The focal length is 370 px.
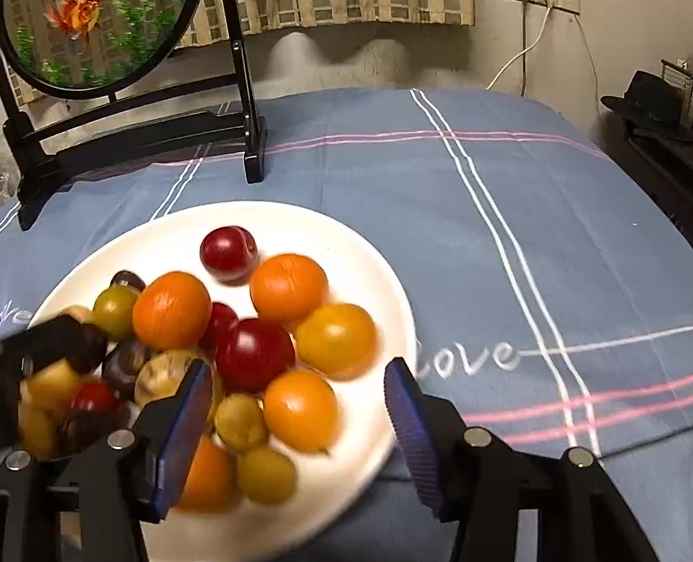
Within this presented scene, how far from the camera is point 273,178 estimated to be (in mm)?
372

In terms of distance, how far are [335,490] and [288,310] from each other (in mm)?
97

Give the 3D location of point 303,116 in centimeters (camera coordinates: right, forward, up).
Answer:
(-5.5, 47.6, 22.7)

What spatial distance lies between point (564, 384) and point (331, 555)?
149 millimetres

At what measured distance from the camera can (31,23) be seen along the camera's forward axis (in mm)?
244

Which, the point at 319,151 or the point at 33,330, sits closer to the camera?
the point at 33,330

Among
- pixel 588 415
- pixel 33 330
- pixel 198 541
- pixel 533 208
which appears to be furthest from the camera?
pixel 533 208

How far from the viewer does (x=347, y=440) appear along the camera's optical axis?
162 millimetres

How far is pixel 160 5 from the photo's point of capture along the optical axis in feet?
0.94

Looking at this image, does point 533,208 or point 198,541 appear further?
point 533,208

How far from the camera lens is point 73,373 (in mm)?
168

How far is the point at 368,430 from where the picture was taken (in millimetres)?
158

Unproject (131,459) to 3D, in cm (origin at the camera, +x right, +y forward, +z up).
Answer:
(-4.6, 6.6, -4.1)

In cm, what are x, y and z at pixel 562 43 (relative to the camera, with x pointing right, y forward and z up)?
(68.7, 81.3, 70.1)

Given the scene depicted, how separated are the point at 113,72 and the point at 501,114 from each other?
1.649ft

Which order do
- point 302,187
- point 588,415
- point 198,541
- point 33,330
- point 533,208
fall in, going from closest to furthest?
point 33,330, point 198,541, point 588,415, point 533,208, point 302,187

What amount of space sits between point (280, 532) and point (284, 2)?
3.461 feet

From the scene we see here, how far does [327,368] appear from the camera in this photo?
181mm

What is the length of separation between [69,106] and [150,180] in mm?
989

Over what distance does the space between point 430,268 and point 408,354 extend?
0.10 meters

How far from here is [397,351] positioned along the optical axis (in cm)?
18.1

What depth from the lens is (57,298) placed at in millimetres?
215

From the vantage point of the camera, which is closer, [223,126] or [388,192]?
[388,192]
